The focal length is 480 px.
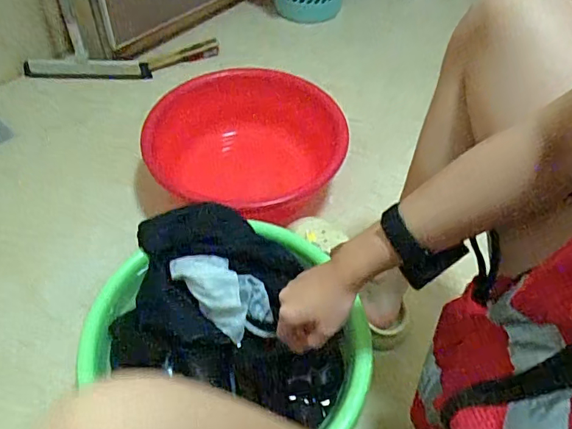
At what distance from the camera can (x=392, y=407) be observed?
0.715m

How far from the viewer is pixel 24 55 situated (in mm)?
1086

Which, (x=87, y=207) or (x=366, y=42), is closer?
(x=87, y=207)

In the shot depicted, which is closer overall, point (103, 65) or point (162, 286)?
point (162, 286)

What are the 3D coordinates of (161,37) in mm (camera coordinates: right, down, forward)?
(-317, -449, 1188)

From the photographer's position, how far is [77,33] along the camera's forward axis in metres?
1.082

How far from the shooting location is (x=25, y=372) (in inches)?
27.19

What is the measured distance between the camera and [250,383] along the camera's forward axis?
1.957 ft

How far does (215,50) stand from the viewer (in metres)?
1.192

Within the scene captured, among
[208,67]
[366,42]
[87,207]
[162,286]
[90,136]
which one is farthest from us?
[366,42]

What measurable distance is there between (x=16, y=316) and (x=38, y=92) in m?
0.533

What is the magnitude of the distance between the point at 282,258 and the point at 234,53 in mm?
773

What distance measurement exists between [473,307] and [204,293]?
317mm

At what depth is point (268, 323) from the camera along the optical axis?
2.027 feet

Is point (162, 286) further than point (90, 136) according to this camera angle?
No

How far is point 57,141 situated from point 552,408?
996mm

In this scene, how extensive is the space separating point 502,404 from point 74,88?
106.1 cm

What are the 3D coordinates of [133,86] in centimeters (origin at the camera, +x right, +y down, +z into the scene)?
(-35.7, -29.9, 109.3)

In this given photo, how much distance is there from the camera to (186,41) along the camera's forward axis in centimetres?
122.5

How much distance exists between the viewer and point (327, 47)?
142.9cm

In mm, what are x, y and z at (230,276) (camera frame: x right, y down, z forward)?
(-72, 80, 614)

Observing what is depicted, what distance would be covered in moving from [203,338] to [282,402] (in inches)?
4.96

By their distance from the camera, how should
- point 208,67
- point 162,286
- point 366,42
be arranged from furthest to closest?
point 366,42 > point 208,67 > point 162,286
